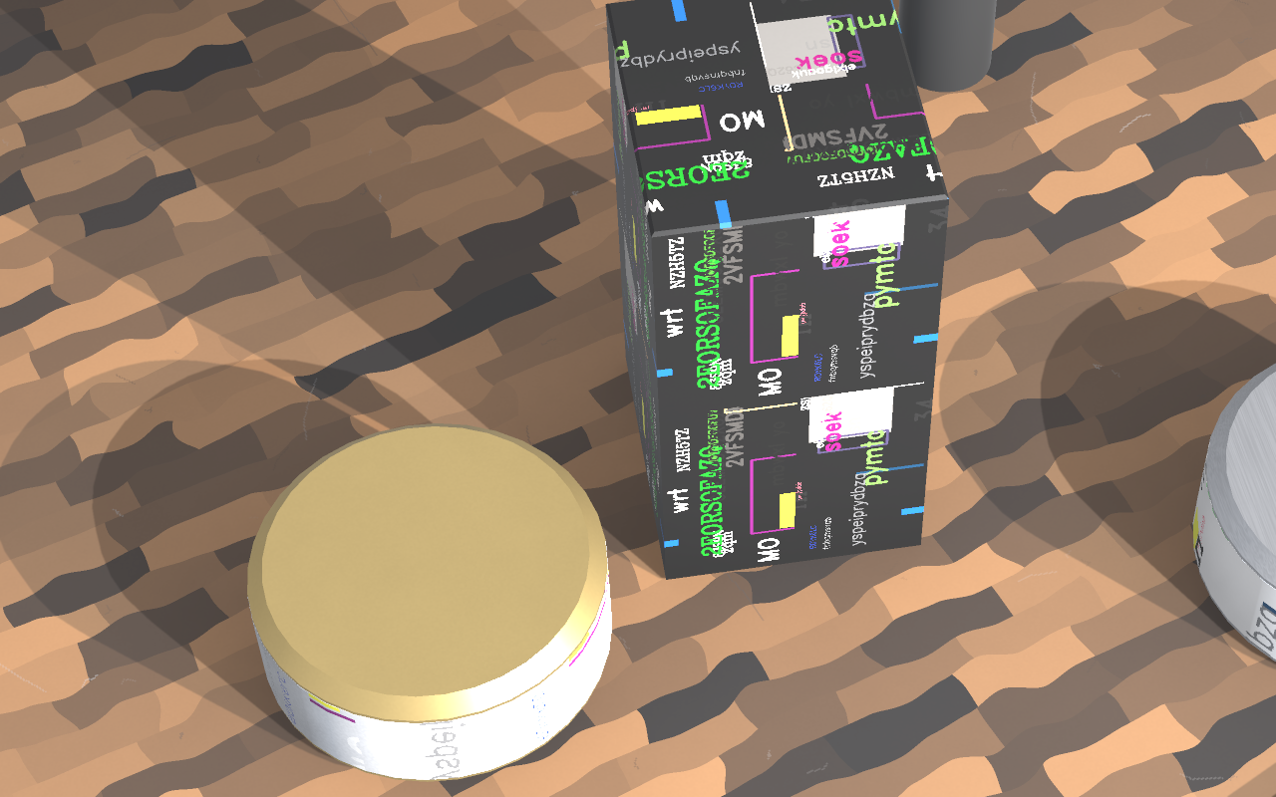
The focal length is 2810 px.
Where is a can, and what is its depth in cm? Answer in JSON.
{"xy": [432, 601], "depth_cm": 65.0}
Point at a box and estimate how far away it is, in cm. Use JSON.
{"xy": [777, 275], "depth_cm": 60.8}
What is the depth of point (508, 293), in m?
0.753
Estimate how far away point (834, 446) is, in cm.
65.9
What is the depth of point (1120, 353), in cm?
73.3
